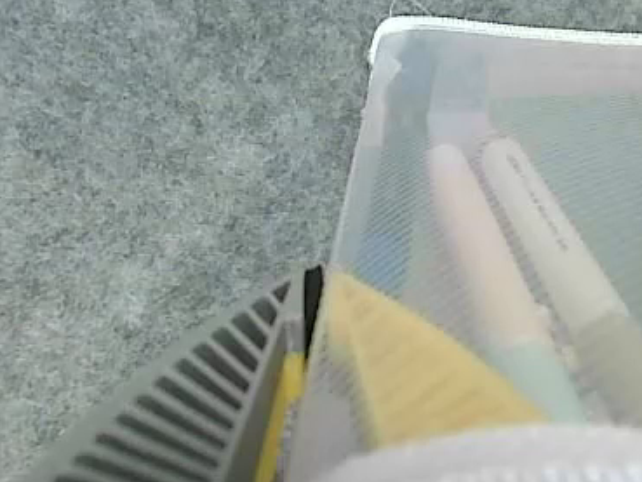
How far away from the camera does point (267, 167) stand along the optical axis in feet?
0.845

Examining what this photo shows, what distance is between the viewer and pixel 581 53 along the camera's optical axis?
8.50 inches

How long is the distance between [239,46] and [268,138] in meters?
0.031

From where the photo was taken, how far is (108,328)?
26.5 cm

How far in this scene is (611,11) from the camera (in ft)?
0.832

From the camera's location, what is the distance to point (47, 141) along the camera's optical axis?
252 millimetres

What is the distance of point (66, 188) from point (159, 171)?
2.9 cm

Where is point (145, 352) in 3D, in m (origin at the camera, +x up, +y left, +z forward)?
(-0.036, 0.057, 0.266)

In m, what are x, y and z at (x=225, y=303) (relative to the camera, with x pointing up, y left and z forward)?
(-0.020, 0.031, 0.266)

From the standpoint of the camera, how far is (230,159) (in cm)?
25.6

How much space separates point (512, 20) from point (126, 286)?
0.153 meters

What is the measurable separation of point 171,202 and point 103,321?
0.045 metres

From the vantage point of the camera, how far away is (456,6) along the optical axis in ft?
0.821

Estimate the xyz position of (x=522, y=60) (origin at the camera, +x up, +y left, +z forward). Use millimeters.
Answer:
(49, -55, 211)

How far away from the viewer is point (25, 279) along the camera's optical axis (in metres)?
0.261

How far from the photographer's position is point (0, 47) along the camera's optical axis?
0.245 meters

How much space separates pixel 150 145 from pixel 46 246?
4.6cm

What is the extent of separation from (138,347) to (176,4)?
0.111 meters
